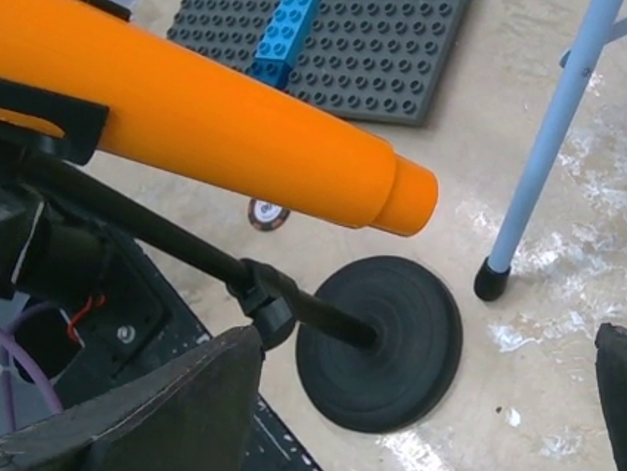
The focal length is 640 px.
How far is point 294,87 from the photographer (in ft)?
1.694

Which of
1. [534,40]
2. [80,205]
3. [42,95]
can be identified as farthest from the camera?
[534,40]

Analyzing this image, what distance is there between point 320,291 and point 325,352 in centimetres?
4.2

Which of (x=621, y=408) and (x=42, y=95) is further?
(x=42, y=95)

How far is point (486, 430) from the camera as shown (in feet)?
1.180

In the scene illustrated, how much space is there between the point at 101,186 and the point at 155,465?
156mm

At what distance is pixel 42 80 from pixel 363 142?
8.4 centimetres

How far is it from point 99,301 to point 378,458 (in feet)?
0.920

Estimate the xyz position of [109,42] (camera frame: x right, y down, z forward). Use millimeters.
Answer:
(-46, -45, 160)

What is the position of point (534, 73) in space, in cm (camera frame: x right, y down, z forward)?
(15.2, -11.2, 42.6)

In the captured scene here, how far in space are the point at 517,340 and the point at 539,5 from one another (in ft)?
0.799

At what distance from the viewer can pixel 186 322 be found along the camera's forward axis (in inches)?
20.18

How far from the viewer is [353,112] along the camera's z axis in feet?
1.559

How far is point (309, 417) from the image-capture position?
0.428 meters

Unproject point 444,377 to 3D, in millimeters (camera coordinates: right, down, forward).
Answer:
(79, 85, 376)

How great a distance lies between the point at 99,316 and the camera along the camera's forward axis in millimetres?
553

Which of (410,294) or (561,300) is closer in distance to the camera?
(561,300)

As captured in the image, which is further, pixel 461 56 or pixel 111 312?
pixel 111 312

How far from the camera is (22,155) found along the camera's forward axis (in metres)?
0.204

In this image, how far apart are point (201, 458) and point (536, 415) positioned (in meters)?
0.282

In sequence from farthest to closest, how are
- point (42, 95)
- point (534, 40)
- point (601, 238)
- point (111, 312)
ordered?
1. point (111, 312)
2. point (534, 40)
3. point (601, 238)
4. point (42, 95)

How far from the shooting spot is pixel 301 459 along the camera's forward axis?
16.40 inches

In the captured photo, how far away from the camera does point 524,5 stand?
0.450 meters
